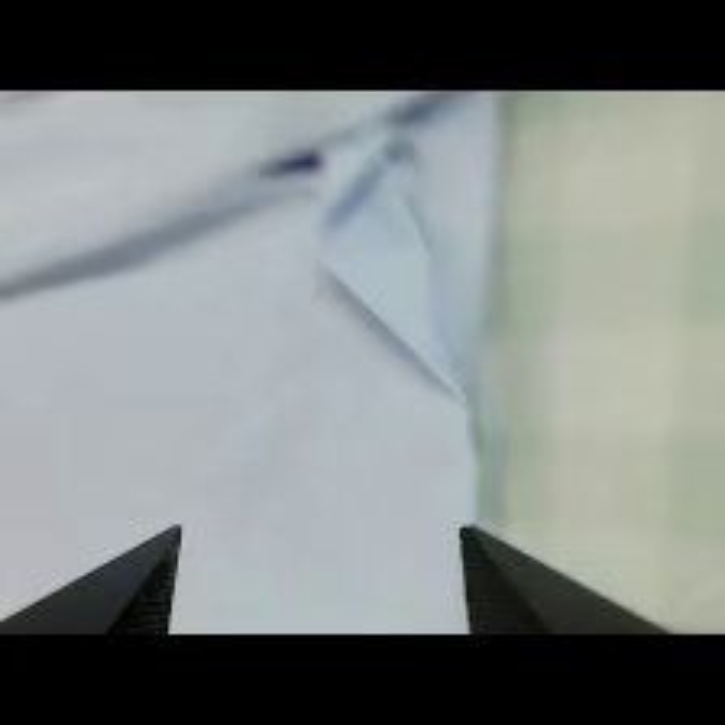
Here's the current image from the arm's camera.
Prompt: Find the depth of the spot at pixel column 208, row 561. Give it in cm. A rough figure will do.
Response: I'd say 41 cm.

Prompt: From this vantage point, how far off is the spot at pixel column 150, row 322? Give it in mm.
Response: Close to 390 mm.

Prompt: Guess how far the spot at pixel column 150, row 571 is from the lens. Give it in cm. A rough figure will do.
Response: Approximately 16 cm.

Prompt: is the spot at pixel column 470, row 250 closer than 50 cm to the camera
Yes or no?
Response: Yes.

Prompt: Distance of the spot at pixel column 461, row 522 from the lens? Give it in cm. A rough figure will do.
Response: Around 32 cm.

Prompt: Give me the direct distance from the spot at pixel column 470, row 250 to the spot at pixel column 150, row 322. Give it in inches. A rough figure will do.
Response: Approximately 7 in.

